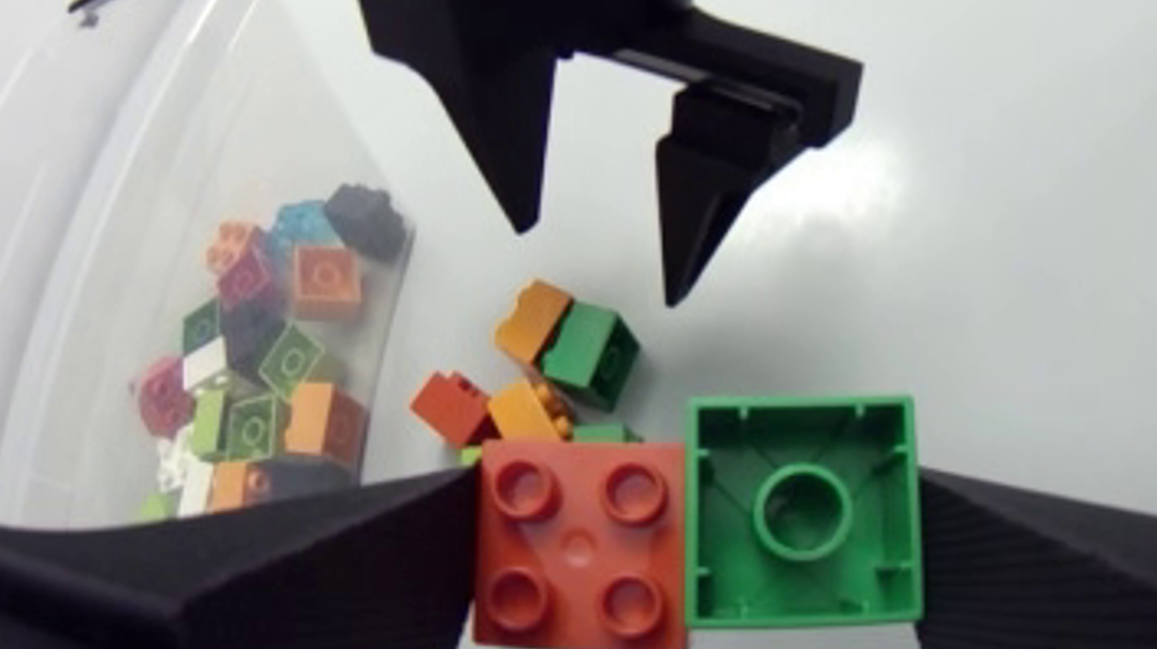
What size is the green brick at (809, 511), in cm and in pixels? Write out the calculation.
Actual size ≈ 3.1 cm
Edge pixels: (689, 511), (916, 511)
Size in pixels = 916 − 689 = 227 px
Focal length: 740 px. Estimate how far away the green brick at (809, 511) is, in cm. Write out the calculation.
Distance from the camera = focal length × actual size / size in pixels = 740 × 3.1 / 227 = 10.1 cm
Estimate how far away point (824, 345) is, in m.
0.28
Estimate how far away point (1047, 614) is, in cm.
6.3
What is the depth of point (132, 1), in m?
0.24
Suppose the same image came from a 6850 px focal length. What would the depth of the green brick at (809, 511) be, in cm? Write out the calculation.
Distance from the camera = focal length × actual size / size in pixels = 6850 × 3.1 / 227 = 93.5 cm
